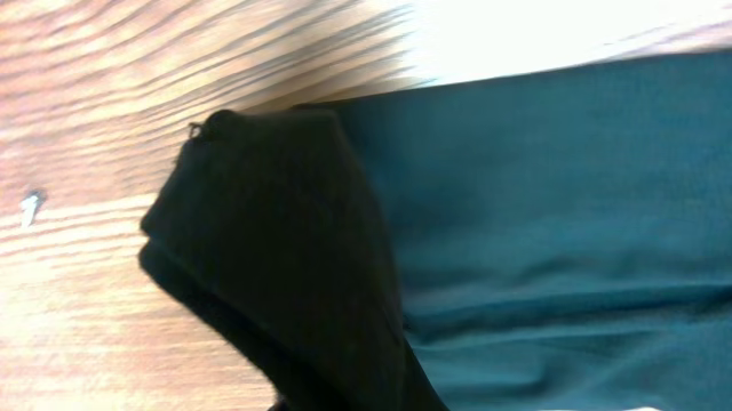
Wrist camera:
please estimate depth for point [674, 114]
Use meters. 0.155 metres
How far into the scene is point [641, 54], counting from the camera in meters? 0.148 metres
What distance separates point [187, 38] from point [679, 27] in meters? 0.201 metres
